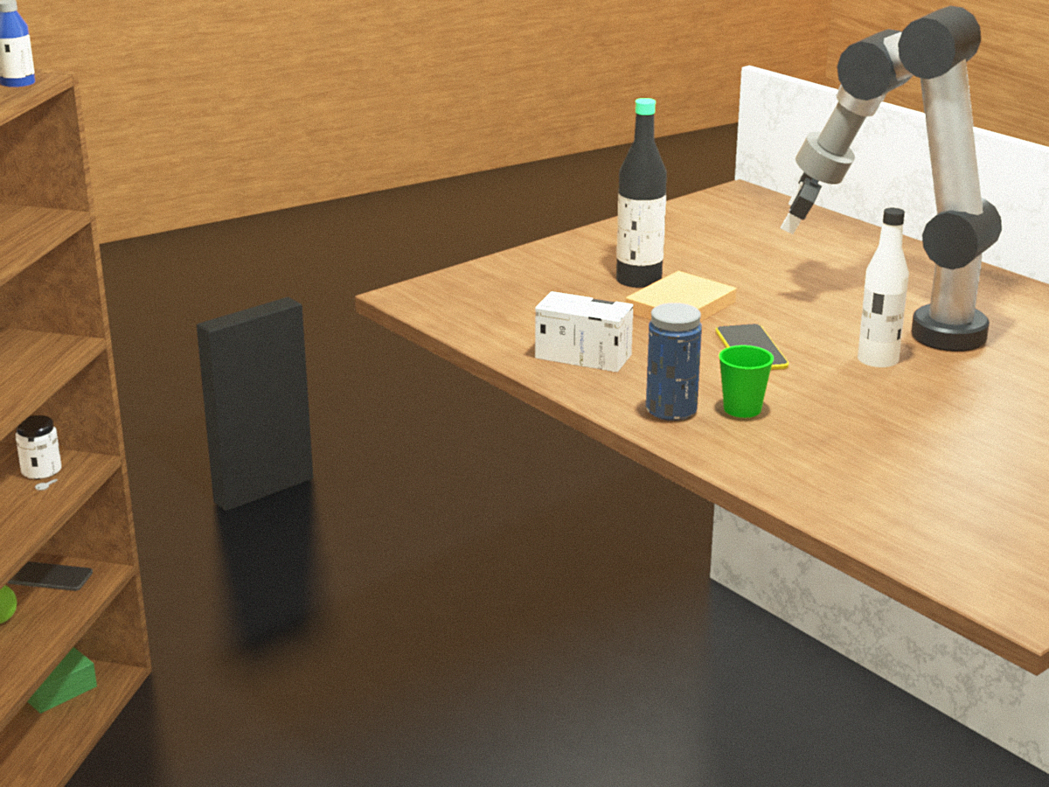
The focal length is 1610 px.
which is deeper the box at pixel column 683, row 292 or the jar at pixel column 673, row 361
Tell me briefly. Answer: I think the box.
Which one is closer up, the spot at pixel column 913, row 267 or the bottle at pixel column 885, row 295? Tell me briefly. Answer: The bottle at pixel column 885, row 295 is nearer the lens.
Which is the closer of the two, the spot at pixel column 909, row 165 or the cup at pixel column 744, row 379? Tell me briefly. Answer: The cup at pixel column 744, row 379 is nearer the lens.
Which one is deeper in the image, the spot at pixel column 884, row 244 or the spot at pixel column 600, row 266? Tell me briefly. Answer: My answer is the spot at pixel column 600, row 266.
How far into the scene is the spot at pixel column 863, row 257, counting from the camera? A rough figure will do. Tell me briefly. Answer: Roughly 9 ft.
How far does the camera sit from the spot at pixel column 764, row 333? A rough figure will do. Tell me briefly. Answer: Its depth is about 8 ft.
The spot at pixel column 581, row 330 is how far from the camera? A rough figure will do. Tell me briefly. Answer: The spot at pixel column 581, row 330 sits about 8 ft away.
